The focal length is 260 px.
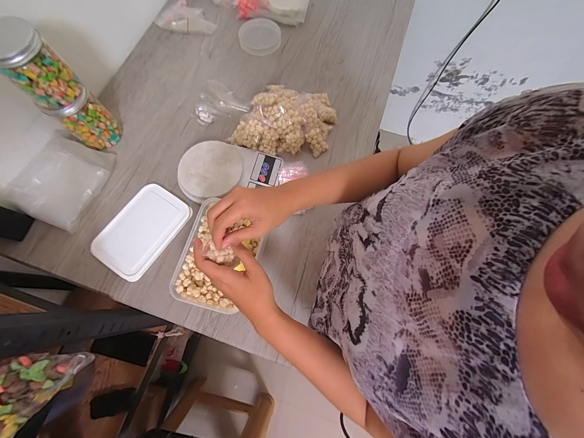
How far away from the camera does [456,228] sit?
0.691 feet

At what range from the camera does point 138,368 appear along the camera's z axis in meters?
0.713

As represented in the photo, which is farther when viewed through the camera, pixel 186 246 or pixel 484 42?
pixel 484 42

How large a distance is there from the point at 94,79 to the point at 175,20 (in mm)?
274

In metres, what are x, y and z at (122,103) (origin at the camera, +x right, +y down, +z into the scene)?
(-0.430, -0.292, 0.647)

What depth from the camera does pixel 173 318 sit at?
19.35 inches

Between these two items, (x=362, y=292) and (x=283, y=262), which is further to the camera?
(x=283, y=262)

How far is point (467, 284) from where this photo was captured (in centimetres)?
18.8

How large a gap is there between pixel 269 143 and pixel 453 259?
458 mm

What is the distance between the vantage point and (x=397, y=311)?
23.0 cm

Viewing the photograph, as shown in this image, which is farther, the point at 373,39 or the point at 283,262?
the point at 373,39

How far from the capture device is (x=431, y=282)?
0.214 metres

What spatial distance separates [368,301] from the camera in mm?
258

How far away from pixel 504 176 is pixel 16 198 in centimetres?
78.5

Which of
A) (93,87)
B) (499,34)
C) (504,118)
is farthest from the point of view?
(499,34)

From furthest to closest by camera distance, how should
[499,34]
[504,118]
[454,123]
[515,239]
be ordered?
[454,123]
[499,34]
[504,118]
[515,239]

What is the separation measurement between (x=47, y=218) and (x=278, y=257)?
1.575 feet

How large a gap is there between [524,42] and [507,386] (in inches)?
45.20

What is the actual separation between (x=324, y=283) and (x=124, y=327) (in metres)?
0.442

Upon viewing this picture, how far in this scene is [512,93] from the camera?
39.30 inches

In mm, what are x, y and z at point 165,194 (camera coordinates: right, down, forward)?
(-275, -54, 554)

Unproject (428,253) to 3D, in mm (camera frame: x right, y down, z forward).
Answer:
(119, 30, 223)

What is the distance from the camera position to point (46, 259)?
519mm
